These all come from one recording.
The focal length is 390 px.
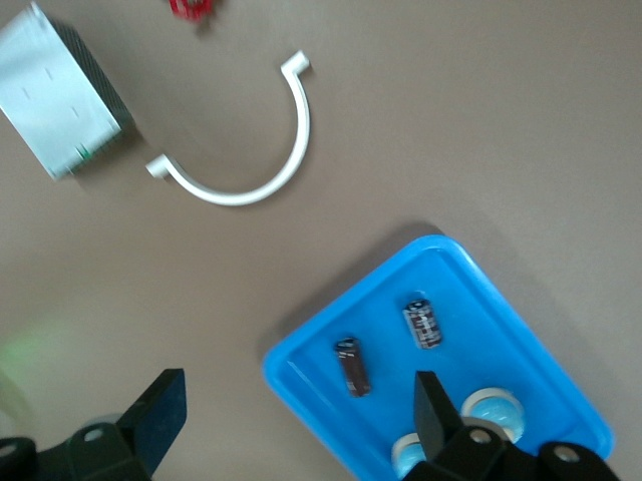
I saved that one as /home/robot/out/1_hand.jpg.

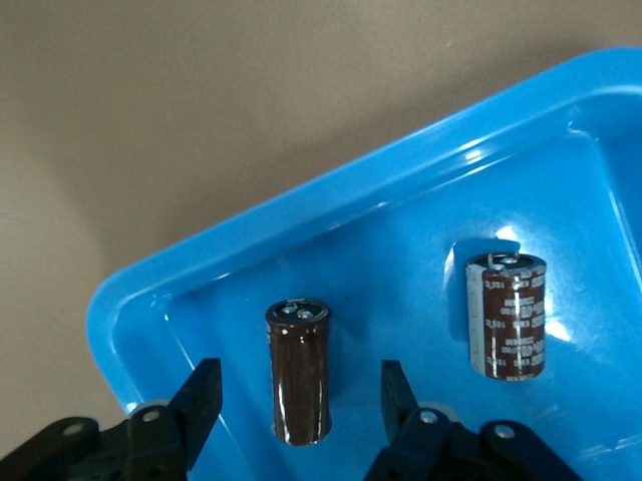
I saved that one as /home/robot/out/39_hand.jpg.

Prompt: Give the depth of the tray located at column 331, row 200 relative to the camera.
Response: roughly 5.7 inches

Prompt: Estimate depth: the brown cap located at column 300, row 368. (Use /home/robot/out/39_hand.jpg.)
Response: roughly 6.6 inches

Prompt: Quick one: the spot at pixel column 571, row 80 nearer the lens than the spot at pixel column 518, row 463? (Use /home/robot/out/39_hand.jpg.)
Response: no

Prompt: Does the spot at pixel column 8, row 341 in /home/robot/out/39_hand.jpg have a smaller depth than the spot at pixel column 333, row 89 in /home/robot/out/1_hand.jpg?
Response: yes

